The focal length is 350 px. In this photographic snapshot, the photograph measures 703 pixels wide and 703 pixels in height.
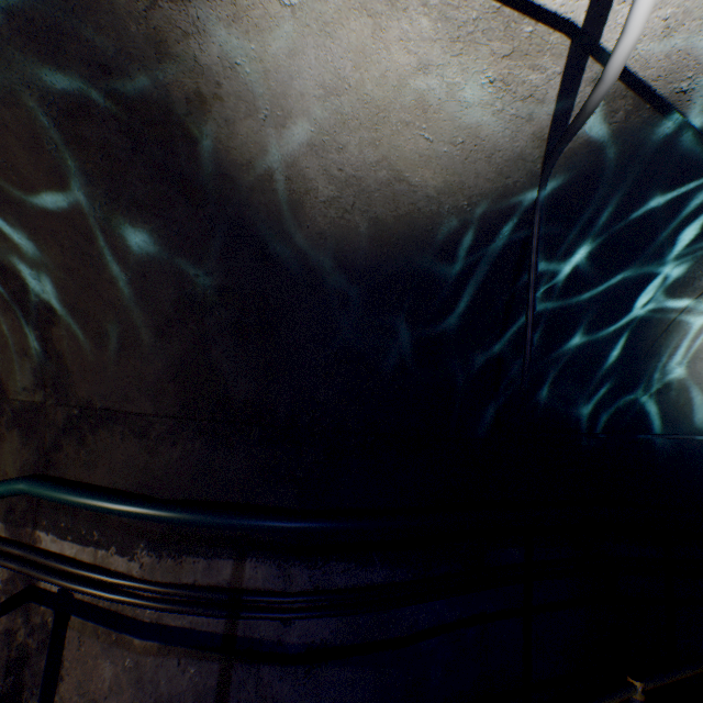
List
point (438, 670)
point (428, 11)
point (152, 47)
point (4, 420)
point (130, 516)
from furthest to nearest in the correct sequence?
point (4, 420) → point (438, 670) → point (130, 516) → point (152, 47) → point (428, 11)

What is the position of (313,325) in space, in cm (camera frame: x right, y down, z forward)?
(-24, -16, 223)

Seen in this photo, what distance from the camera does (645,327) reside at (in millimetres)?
3068

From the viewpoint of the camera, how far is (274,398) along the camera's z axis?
2379 millimetres

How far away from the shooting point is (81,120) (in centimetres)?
162

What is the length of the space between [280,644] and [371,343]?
206cm

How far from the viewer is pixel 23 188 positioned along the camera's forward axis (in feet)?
6.43

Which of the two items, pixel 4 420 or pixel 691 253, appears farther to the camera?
pixel 4 420

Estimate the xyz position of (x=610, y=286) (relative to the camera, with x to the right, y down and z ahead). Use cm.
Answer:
(195, -49, 264)

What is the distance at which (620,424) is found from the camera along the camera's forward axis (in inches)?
141

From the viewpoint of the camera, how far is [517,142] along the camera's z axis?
1.68 m

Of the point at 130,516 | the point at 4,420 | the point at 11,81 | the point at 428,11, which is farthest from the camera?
the point at 4,420

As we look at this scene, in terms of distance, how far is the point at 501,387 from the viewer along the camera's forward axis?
2973 mm

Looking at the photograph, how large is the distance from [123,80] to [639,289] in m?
3.49

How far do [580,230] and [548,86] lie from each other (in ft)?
3.33

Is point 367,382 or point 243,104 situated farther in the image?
point 367,382

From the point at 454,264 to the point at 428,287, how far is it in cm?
20

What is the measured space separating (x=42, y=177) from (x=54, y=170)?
12 centimetres

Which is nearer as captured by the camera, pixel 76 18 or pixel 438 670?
pixel 76 18

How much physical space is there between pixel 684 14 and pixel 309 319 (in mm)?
1935

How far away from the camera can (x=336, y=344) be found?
7.58 ft

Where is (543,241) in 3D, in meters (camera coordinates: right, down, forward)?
(1.21, -0.70, 2.22)

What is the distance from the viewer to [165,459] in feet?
7.87
